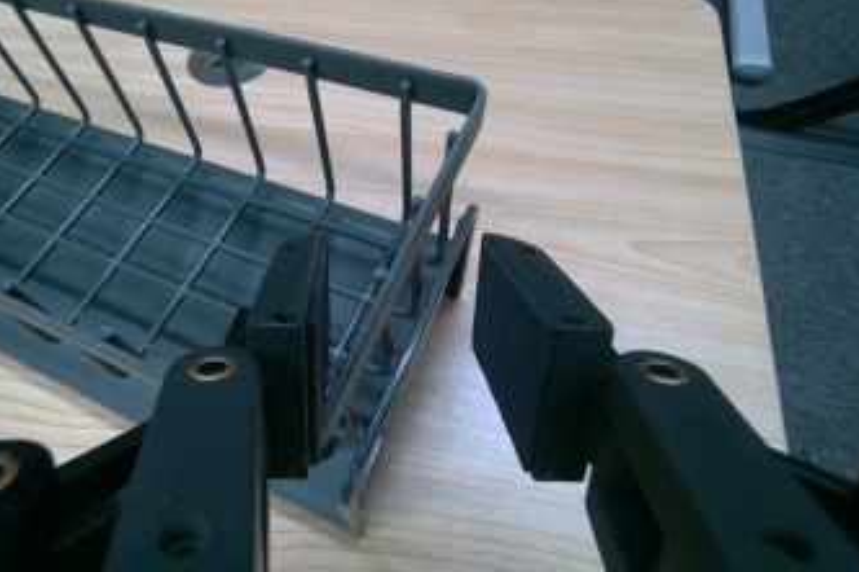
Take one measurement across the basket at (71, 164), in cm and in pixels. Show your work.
Actual size ≈ 13.4 cm
Edge pixels: (77, 387), (162, 13)
Size in the image = √((162 - 77)² + (387 - 13)²) = 384 px
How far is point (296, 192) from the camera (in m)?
0.217
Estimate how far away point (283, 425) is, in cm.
7.9
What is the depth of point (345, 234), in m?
0.197
